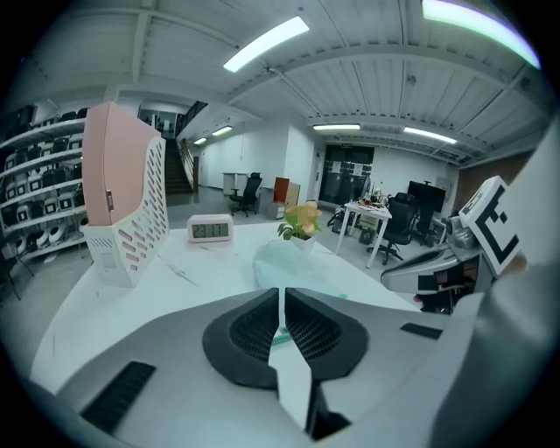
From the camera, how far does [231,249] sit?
0.35 metres

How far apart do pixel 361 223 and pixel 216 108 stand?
15.022 ft

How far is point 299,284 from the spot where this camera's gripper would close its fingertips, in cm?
14.0

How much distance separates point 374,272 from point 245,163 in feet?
13.35

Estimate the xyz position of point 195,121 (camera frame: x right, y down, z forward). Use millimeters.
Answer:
(-2704, -3267, 3133)

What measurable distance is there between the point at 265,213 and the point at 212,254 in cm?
295.1

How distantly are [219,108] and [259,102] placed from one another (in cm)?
98.4

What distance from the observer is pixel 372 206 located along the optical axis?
1.80 metres

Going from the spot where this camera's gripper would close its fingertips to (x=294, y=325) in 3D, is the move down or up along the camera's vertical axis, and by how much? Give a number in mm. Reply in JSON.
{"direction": "down", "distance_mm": 24}

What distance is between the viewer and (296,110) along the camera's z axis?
2.76m

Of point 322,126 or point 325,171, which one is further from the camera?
point 325,171

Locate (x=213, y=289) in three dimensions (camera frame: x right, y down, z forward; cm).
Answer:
(-12.4, 12.2, 21.6)

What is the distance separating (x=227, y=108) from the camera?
2.43 meters

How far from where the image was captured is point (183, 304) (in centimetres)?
16.8

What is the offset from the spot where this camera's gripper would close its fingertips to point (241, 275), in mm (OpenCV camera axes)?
(-90, 56, 154)

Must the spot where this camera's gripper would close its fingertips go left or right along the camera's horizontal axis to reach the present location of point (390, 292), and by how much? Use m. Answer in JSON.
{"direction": "right", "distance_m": 0.250}

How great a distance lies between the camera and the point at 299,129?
121.28 inches

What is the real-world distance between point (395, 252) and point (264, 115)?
4.41 m

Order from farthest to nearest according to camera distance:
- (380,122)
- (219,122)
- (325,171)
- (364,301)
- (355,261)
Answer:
(325,171)
(219,122)
(380,122)
(355,261)
(364,301)

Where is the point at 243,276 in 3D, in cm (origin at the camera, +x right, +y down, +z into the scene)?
(-7.8, 11.1, 26.2)

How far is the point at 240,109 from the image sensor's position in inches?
100.73

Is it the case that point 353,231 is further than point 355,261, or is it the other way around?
point 353,231

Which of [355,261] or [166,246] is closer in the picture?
[166,246]

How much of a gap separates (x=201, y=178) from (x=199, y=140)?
1.58 m

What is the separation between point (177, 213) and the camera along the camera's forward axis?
7.703ft

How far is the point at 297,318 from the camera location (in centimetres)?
8.2

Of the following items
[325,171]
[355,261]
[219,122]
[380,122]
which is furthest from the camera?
[325,171]
